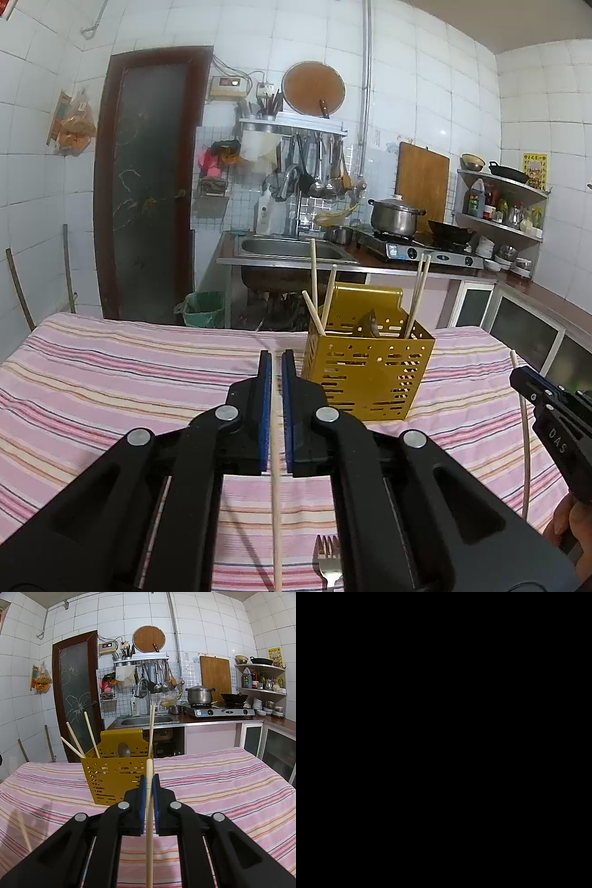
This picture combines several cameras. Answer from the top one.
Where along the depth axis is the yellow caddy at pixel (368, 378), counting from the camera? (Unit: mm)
322 mm
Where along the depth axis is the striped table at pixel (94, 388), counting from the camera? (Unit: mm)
301 mm
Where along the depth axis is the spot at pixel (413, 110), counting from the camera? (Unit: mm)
1433 mm
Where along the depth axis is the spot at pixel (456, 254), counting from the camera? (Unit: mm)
1308 mm
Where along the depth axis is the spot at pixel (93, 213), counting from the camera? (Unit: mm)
1301 mm
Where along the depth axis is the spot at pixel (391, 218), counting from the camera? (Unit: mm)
1276 mm
